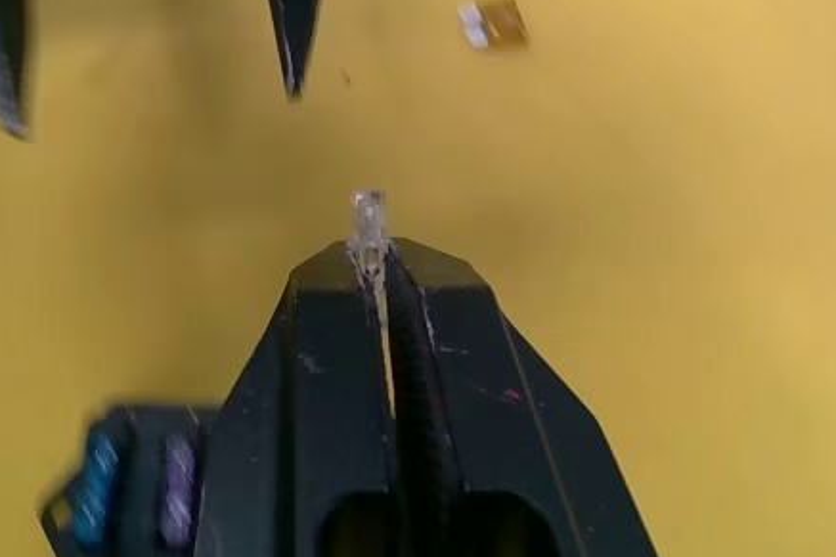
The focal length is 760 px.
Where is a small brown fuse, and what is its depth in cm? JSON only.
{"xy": [494, 25], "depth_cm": 25.2}
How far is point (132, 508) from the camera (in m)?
0.149
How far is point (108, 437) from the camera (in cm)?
15.6
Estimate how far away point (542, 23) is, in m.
0.253
